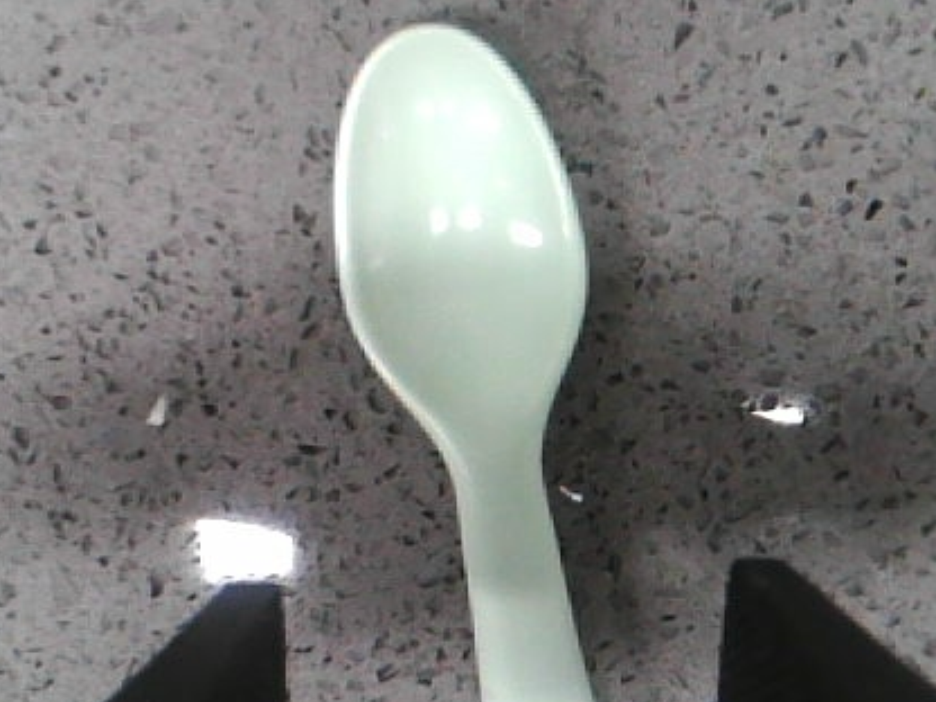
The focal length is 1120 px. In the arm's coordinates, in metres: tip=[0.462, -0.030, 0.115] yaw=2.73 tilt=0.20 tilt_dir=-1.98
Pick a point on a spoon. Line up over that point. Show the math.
Spoon: at (466, 298)
Spot straight below the gripper: (496, 523)
Gap right in the image ~ -0.005 m
Gap up in the image ~ 0.033 m
Image right, in the arm's axes = (cos(yaw), sin(yaw)) = (cos(2.73), sin(2.73)) = (-0.916, 0.400)
Image up, in the arm's axes = (-sin(yaw), cos(yaw)) = (-0.400, -0.916)
Move = gap right * image right + gap up * image up = -0.005 * (-0.916, 0.400) + 0.033 * (-0.400, -0.916) = (-0.009, -0.032) m
New position = tip + move = (0.462, -0.030) + (-0.009, -0.032) = (0.453, -0.062) m
Distance to move = sqrt((-0.009)**2 + (-0.032)**2) = 0.033 m
Lined up before moving (within 0.02 m)? 0.033 >= 0.02, so no
